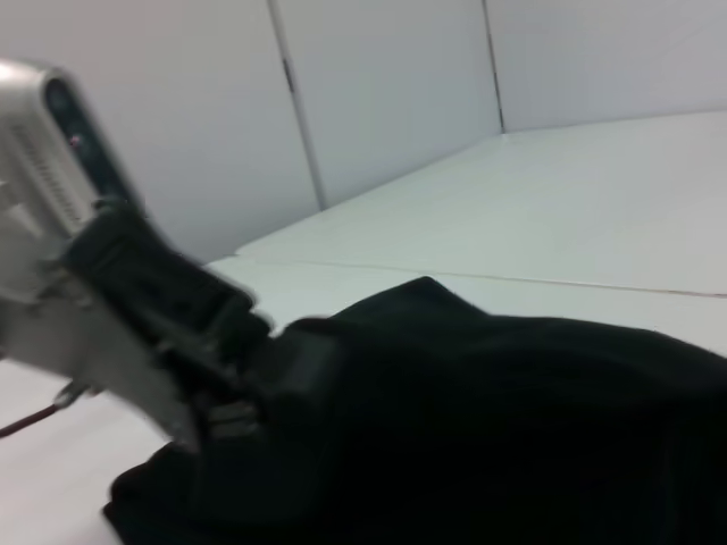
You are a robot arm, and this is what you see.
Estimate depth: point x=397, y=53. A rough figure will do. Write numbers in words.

One hundred seven centimetres.

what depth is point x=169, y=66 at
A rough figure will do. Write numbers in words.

Eighty-seven centimetres.

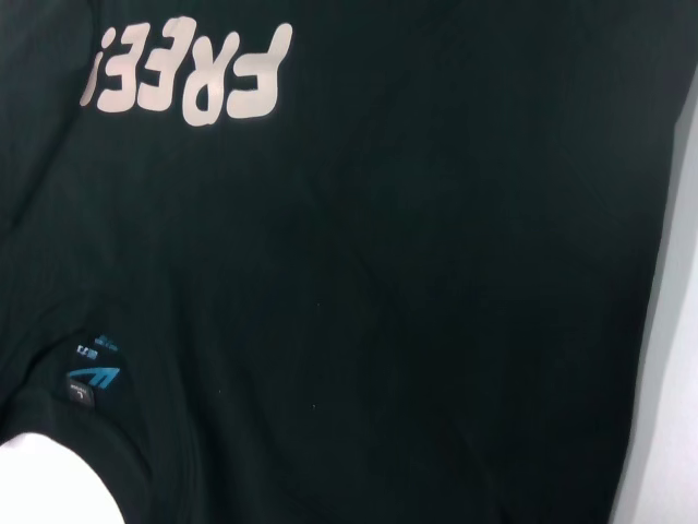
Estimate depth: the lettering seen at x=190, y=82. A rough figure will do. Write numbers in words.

Thirty-six centimetres.

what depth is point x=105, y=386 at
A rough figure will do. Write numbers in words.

Thirty-four centimetres.

